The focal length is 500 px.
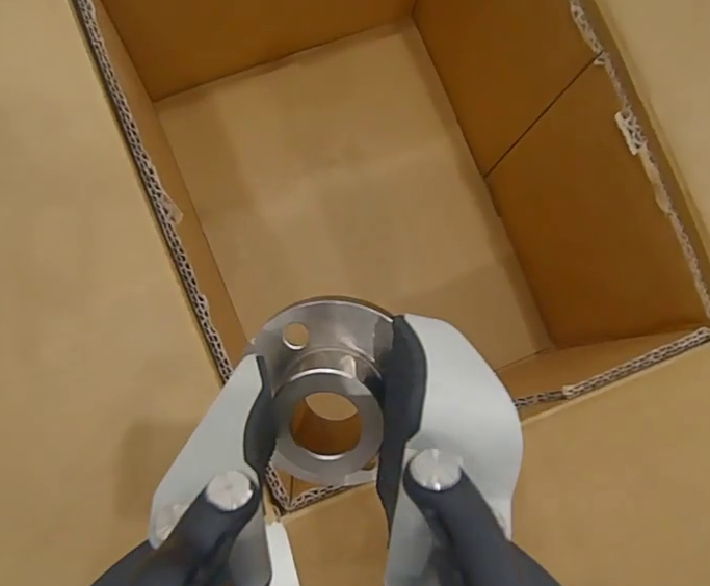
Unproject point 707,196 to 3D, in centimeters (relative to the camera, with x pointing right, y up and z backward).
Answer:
(16.4, 4.5, -23.7)

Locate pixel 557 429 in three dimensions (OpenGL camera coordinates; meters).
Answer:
(0.083, -0.057, -0.201)

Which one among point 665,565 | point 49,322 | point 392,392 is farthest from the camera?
point 49,322

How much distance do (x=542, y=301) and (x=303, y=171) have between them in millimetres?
206

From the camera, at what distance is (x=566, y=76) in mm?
289

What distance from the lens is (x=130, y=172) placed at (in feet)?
0.721

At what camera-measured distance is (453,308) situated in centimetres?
38.4

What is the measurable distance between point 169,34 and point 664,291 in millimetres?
334

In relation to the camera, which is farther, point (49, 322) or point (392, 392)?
point (49, 322)

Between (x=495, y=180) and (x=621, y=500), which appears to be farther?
(x=495, y=180)

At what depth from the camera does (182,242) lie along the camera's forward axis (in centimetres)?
23.1

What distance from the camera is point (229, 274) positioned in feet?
1.218

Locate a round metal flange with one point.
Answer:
(319, 402)

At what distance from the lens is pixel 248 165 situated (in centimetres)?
38.6

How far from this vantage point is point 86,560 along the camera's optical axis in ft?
0.576

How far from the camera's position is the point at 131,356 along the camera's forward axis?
200mm

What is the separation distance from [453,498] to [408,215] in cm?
32.7

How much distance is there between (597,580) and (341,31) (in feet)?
1.301
